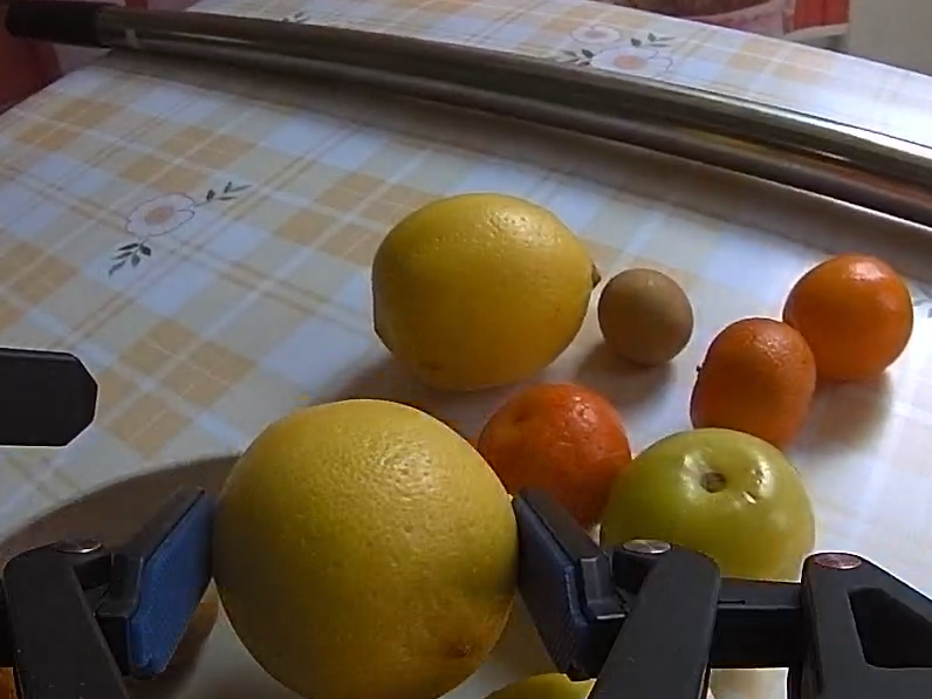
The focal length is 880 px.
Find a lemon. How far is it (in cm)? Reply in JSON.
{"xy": [367, 547], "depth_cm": 11.6}
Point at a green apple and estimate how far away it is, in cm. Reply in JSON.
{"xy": [725, 494], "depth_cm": 16.5}
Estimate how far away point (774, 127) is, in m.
0.292
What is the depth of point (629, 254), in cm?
29.2
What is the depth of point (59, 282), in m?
0.340
